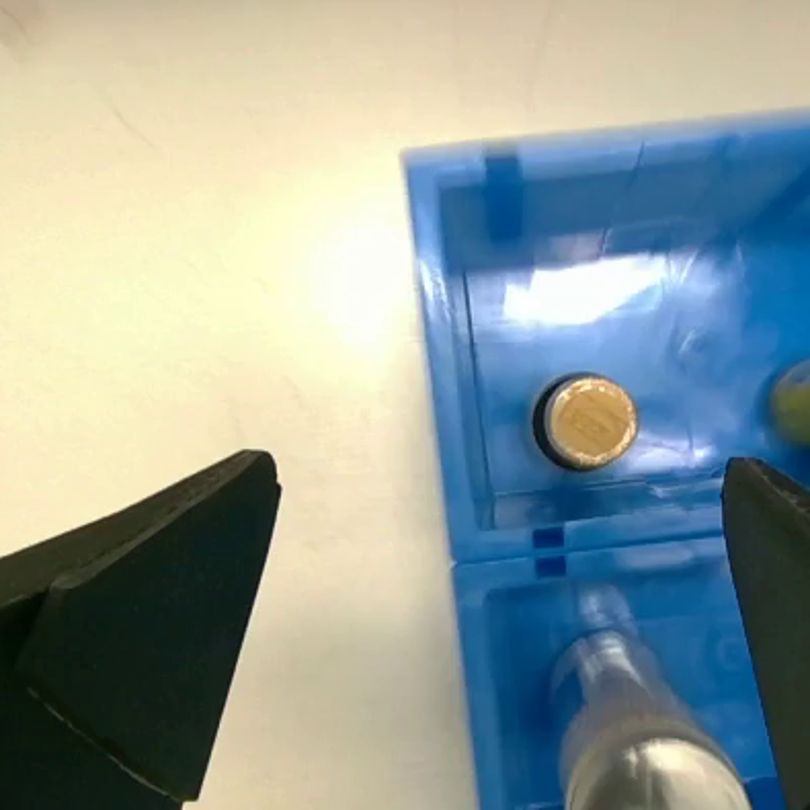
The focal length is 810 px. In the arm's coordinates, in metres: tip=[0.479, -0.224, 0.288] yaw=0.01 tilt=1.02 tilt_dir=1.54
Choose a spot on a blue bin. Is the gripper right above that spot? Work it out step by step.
Blue bin: pixel (673, 261)
Going straight down, the gripper lands at: (484, 481)
Offset right in the picture ≈ 0.099 m
Offset up in the picture ≈ 0.115 m
Picture right, in the arm's axes = (cos(yaw), sin(yaw)) = (cos(0.01), sin(0.01)) = (1.000, 0.010)
Picture up, in the arm's axes = (-sin(yaw), cos(yaw)) = (-0.010, 1.000)
Move = offset right · picture right + offset up · picture up = 0.099 · (1.000, 0.010) + 0.115 · (-0.010, 1.000) = (0.098, 0.116) m
New position = tip + move = (0.479, -0.224) + (0.098, 0.116) = (0.577, -0.108) m
Distance to move = √(0.098² + 0.116²) = 0.152 m
Lined up (within 0.02 m)? 0.152 ≥ 0.02, so no
